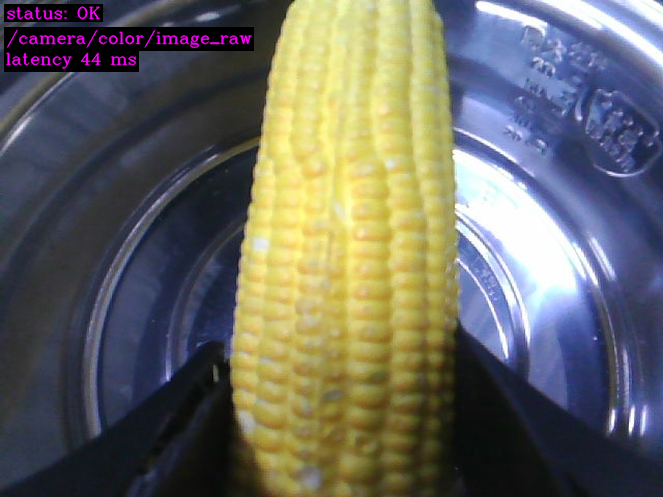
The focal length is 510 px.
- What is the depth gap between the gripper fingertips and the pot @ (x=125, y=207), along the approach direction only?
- Roughly 7.9 centimeters
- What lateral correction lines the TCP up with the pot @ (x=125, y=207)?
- 7.7 centimeters to the left
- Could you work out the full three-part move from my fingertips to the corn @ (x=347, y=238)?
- 0.1 centimeters to the right, 3.9 centimeters up and 1.3 centimeters back
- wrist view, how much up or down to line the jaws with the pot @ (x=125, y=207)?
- 1.5 centimeters up
